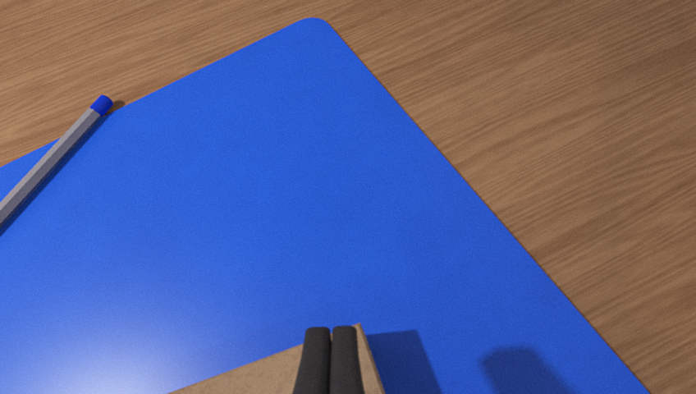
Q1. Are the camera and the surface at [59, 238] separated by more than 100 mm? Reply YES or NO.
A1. YES

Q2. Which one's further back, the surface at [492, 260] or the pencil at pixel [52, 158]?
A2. the pencil at pixel [52, 158]

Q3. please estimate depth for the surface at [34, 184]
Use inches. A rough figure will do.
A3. 9 in

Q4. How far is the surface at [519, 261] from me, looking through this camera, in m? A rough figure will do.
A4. 0.18 m

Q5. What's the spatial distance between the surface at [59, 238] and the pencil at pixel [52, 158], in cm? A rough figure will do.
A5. 5 cm

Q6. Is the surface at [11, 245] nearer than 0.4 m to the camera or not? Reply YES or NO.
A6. YES

